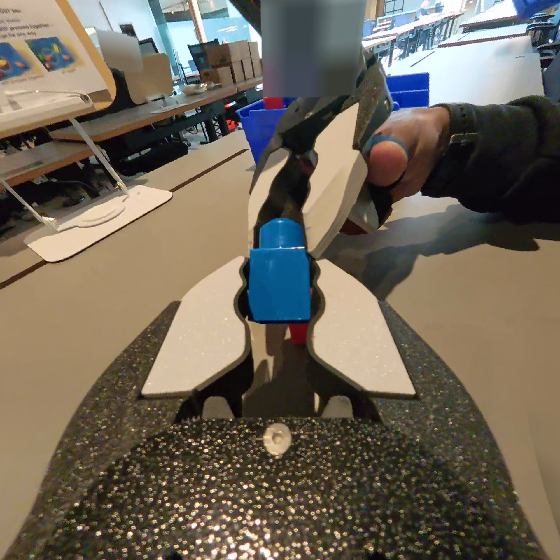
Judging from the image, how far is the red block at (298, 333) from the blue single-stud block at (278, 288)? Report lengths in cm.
8.4 cm
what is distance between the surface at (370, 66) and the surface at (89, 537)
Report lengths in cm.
22.5 cm
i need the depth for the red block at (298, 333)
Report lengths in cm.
18.8 cm
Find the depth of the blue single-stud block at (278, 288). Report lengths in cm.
11.6 cm
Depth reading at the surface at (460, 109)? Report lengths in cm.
18.9 cm
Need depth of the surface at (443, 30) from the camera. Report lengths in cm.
444.1 cm
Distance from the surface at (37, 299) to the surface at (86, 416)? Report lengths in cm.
34.7 cm
